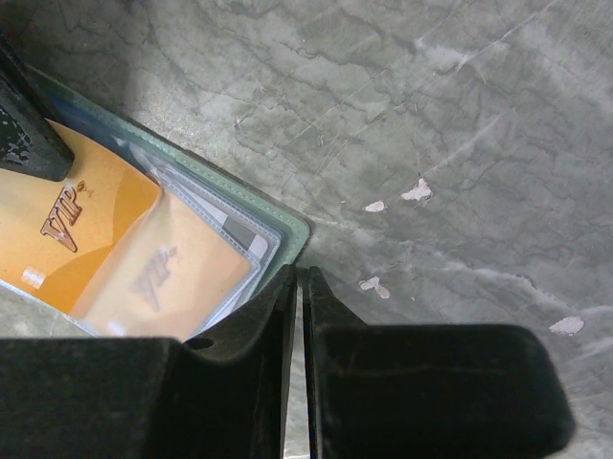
how far do I still have to push forward to be even with the tan-brown credit card at (60, 227)
Tell me briefly. Answer: Approximately 1.1 cm.
My fingers vs the tan-brown credit card at (60, 227): how far apart, left to right? Tell me briefly. Answer: 9.7 cm to the left, approximately.
